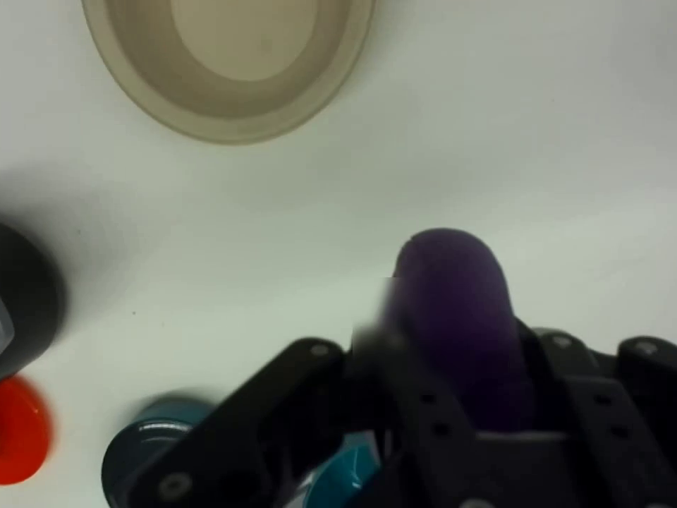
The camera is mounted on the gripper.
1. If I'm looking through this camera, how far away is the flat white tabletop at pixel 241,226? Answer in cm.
33.8
